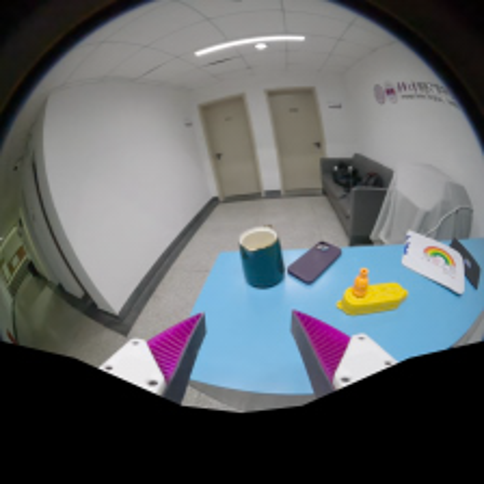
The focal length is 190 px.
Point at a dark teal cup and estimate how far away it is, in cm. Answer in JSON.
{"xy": [260, 256], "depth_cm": 39.4}
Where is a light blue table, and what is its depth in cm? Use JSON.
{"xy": [260, 325], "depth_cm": 35.8}
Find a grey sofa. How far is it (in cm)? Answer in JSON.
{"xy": [357, 199], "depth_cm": 149.0}
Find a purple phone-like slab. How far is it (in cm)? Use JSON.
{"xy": [314, 262], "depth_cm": 46.9}
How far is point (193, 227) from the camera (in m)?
2.81
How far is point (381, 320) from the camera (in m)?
0.28
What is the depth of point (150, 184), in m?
2.01
